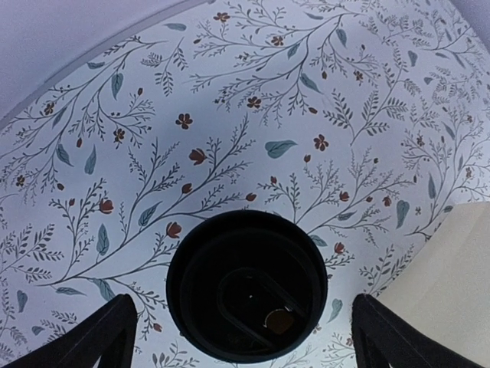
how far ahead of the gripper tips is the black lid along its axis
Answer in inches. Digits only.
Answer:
1.0
